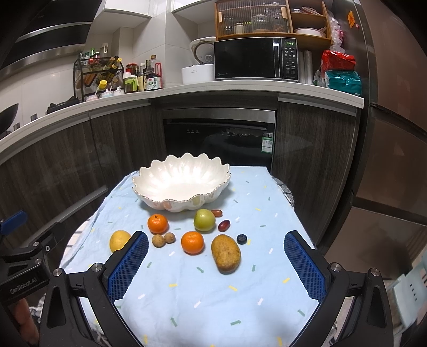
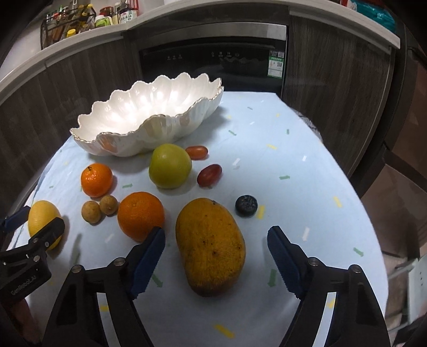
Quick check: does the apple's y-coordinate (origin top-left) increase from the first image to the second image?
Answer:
no
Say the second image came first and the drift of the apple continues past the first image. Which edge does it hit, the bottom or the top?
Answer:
the bottom
